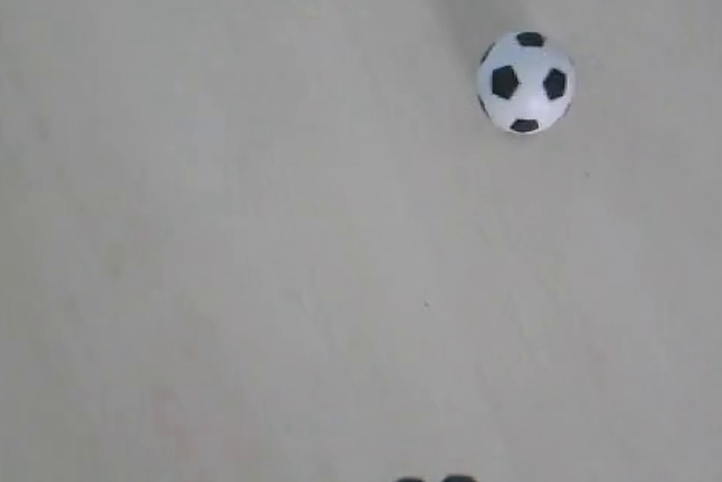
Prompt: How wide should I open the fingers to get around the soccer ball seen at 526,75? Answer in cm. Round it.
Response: roughly 3 cm

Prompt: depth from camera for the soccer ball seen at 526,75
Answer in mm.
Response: roughly 256 mm

